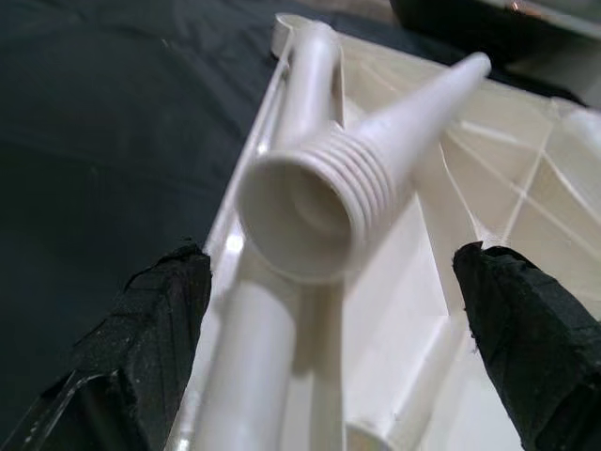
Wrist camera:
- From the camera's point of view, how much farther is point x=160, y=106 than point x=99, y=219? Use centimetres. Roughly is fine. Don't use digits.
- ten centimetres
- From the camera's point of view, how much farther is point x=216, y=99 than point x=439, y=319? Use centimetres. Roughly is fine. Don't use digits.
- thirteen centimetres
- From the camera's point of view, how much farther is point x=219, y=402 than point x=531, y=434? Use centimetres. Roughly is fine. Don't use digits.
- five centimetres
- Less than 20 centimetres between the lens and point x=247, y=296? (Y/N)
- Y
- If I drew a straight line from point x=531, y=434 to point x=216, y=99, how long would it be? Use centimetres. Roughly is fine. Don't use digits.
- thirty-one centimetres
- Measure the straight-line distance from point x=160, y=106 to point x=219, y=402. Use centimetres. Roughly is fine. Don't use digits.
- twenty-four centimetres
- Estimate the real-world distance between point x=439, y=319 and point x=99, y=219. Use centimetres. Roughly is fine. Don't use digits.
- eighteen centimetres
